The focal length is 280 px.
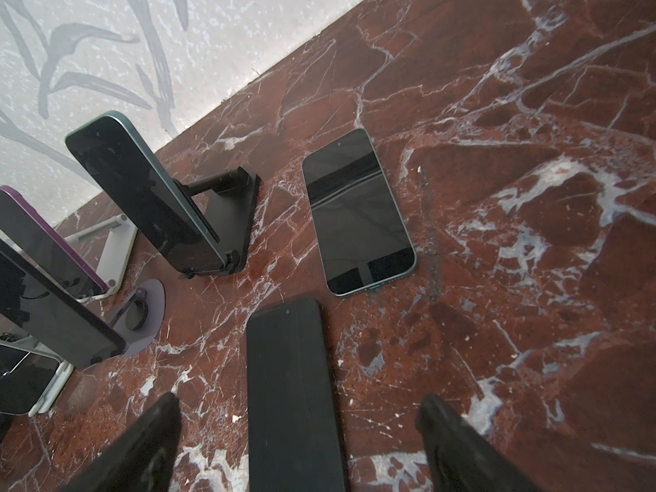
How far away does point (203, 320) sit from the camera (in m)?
0.269

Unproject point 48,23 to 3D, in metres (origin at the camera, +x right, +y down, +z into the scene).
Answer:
(-0.371, -0.278, 0.327)

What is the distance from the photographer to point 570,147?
0.683 ft

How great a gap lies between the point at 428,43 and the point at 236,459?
0.399 m

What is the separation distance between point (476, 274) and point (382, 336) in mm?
74

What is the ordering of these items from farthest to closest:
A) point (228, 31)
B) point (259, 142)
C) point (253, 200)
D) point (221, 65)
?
point (221, 65), point (228, 31), point (259, 142), point (253, 200)

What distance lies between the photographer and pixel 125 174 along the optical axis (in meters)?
0.201

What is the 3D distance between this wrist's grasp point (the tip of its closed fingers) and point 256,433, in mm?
138

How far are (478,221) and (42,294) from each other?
1.163 ft

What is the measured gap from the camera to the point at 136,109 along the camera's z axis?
43.8cm

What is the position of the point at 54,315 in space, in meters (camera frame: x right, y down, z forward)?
(-0.248, 0.059, 0.223)

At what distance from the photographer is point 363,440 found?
18.0cm

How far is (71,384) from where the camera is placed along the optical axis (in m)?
0.310

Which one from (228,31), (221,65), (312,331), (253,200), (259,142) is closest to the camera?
(312,331)

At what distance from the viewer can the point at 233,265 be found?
261mm

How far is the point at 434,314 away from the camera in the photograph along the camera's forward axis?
19.6cm

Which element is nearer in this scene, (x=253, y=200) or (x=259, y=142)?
(x=253, y=200)

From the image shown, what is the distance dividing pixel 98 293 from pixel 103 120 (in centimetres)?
25.0

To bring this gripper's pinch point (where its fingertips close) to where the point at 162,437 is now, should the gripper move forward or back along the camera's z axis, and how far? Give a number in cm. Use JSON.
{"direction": "back", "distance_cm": 1.7}

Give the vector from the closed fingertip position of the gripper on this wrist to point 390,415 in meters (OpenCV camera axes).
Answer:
(0.051, 0.050, 0.088)

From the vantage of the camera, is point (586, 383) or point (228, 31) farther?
point (228, 31)

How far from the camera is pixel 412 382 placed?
0.184 m

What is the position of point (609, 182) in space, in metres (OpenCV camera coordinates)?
(0.169, -0.036, 0.192)

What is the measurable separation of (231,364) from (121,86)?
0.448 metres

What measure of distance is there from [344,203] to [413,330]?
112 millimetres

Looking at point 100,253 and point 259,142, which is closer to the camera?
point 259,142

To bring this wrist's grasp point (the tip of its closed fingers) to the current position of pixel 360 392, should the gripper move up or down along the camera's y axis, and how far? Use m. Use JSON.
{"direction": "down", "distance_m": 0.043}
